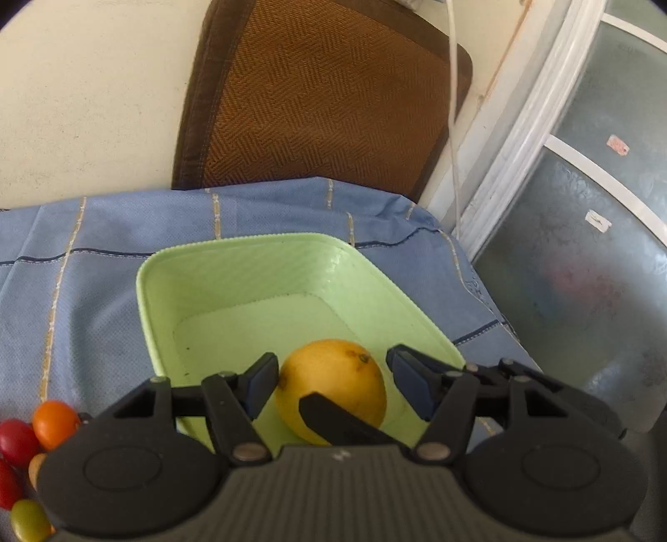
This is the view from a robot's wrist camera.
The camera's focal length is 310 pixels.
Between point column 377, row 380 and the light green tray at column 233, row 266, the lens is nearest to point column 377, row 380.
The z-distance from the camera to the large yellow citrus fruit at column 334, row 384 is 14.8 cm.
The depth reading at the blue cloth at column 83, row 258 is 20.5 cm.
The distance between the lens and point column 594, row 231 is 33.5 cm.
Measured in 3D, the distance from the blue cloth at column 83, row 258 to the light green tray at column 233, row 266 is 15.0 cm.
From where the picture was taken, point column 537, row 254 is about 42.7 cm away.
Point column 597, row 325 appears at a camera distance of 34.7 cm.
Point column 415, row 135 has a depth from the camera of 41.6 cm.
